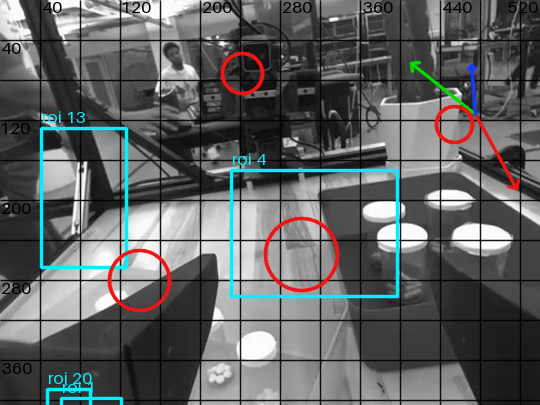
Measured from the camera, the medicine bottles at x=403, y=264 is 0.332 m away.
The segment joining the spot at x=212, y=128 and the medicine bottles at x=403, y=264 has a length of 1.049 m.
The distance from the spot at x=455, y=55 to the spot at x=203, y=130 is 4.936 m.
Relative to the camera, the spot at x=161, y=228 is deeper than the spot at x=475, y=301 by 0.567 m.
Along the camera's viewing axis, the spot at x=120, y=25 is 4.357 m out.
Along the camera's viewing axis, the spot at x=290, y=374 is 0.297 m out.
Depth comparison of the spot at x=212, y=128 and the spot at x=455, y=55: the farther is the spot at x=455, y=55.
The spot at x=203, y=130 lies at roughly 1.275 m from the camera.
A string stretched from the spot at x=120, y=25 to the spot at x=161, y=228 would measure 4.549 m.
